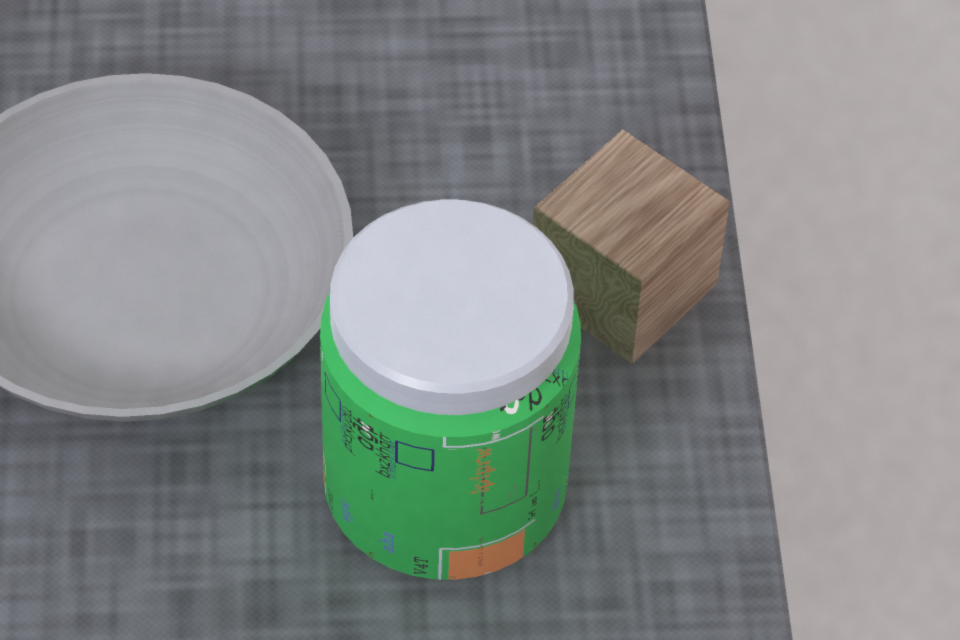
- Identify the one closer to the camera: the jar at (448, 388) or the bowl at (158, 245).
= jar
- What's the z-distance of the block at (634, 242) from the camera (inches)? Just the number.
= 38.4
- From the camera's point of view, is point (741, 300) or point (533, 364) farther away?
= point (741, 300)
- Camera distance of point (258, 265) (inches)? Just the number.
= 40.1
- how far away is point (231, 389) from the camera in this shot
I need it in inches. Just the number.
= 37.4
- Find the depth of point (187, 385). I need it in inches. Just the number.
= 38.8
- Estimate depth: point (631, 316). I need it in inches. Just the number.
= 38.7
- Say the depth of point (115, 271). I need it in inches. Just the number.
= 40.0
